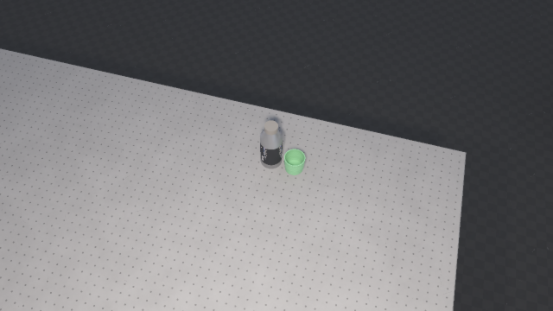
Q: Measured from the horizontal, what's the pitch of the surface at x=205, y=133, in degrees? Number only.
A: 0
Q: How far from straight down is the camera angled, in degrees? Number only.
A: 35
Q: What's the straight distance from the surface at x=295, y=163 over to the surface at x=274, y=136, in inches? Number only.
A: 5
